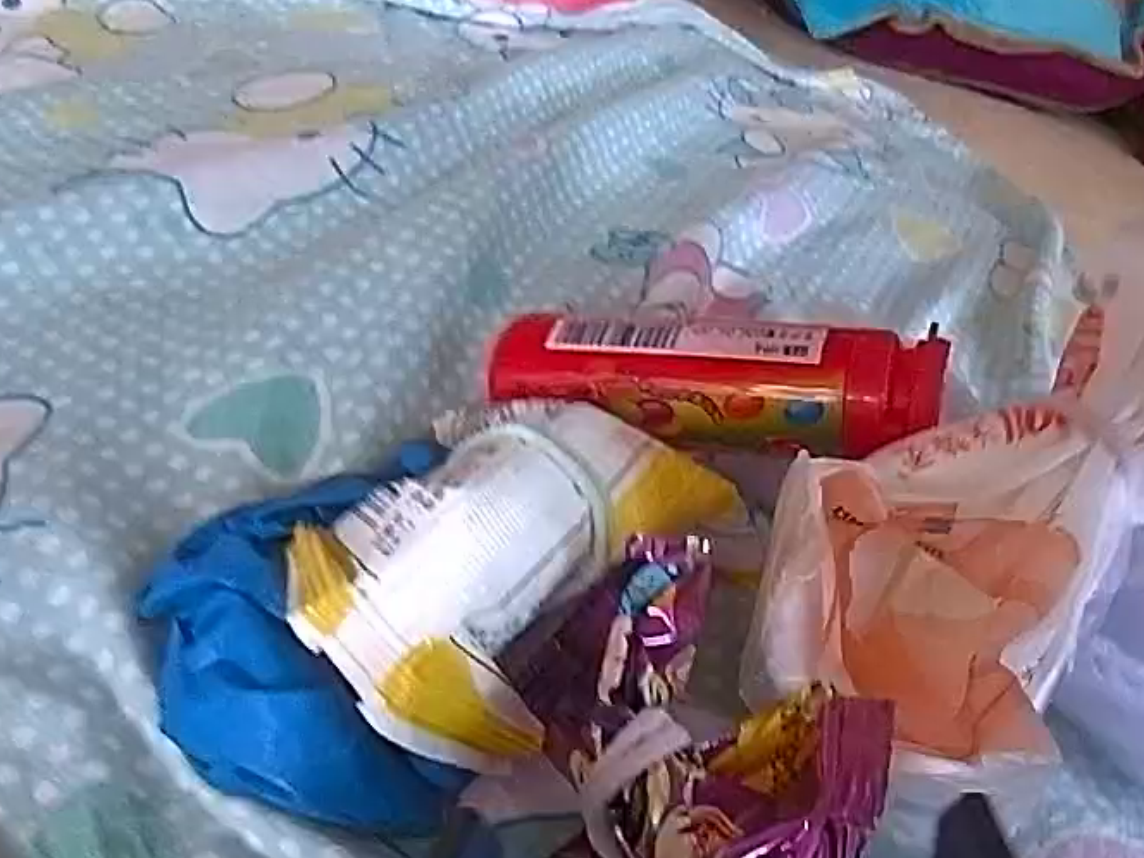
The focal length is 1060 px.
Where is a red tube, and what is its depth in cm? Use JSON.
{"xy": [714, 376], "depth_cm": 20.3}
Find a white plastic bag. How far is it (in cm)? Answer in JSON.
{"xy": [929, 591], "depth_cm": 16.5}
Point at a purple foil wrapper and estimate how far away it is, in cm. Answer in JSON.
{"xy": [722, 850], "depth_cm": 12.5}
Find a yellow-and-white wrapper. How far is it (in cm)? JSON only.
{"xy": [472, 565], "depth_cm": 13.8}
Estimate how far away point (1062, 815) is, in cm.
20.0
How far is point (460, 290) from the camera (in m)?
0.247
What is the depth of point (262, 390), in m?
0.204
